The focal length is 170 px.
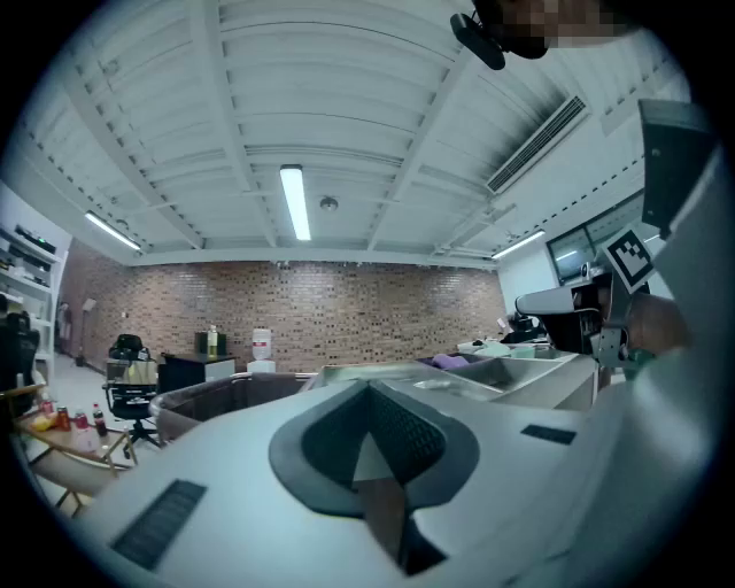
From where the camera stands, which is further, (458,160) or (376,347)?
(376,347)

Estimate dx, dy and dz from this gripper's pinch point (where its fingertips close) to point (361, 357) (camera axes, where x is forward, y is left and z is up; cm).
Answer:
(312.2, 20.0, -128.3)

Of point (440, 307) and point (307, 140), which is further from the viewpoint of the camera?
point (440, 307)

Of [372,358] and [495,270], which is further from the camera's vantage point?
[495,270]

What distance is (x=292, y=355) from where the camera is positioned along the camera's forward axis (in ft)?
9.928

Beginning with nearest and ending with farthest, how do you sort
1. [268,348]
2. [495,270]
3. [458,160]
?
[458,160] < [268,348] < [495,270]

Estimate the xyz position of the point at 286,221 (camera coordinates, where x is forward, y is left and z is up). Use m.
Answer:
(3.029, 1.639, 1.332)

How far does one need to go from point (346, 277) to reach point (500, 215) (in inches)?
133.67

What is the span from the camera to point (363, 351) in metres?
3.264

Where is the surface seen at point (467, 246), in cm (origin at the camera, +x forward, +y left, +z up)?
(418.7, -258.7, 115.5)

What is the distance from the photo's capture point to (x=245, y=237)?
3.342m

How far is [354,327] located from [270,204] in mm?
2729

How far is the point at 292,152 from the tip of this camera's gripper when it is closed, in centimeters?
256.8

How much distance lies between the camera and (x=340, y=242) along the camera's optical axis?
3824 mm

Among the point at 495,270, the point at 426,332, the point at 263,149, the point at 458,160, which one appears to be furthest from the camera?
the point at 495,270

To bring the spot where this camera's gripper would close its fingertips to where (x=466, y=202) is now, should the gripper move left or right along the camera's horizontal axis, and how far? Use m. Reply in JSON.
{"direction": "right", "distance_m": 1.758}

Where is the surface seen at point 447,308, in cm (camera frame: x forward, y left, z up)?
(377.3, -175.8, -43.5)

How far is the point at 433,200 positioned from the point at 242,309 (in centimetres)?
424.1

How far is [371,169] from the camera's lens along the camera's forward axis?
2.121 m

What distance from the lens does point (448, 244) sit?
396.1 centimetres

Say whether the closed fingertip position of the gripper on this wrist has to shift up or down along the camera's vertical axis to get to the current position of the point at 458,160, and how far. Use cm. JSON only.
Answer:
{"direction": "up", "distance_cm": 183.3}

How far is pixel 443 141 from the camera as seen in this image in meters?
1.647

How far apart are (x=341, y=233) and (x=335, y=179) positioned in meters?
1.489

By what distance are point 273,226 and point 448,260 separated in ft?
13.411

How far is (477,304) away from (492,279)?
39.44 inches

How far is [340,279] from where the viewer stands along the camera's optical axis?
354.4 cm

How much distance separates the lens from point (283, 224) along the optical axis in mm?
3108
